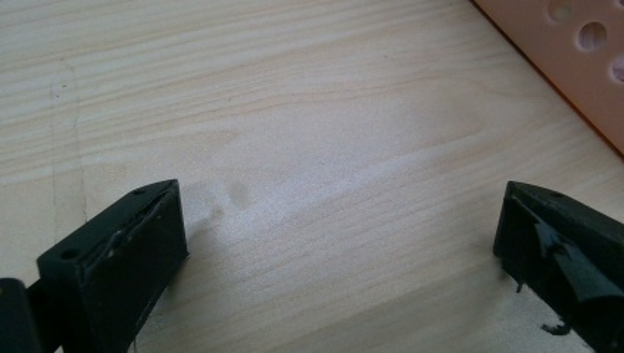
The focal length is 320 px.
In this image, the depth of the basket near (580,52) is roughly 11cm.
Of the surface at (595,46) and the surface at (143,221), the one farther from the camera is the surface at (595,46).
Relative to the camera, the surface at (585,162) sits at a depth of 11cm.
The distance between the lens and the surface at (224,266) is 9cm.
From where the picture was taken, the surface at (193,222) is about 10cm away.
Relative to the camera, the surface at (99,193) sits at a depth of 10cm.
